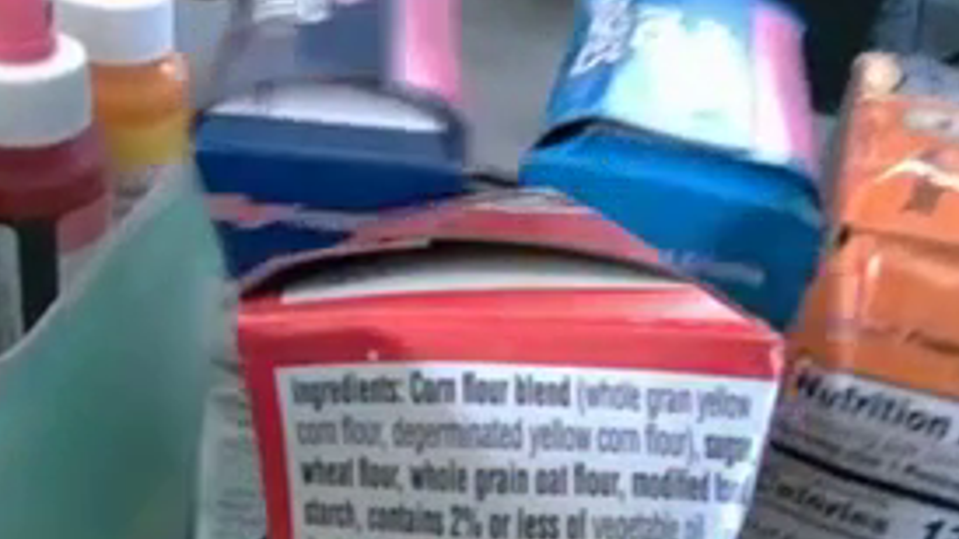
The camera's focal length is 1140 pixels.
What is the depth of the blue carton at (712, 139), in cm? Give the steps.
True size ≈ 3.8 cm
Edge pixels: (553, 87), (815, 174)
Size in pixels = √((815 - 553)² + (174 - 87)²) = 276 px
Distance from the camera = focal length × true size / size in pixels = 1140 × 3.8 / 276 = 15.7 cm
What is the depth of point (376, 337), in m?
0.079
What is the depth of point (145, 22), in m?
0.252
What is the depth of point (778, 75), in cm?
17.1
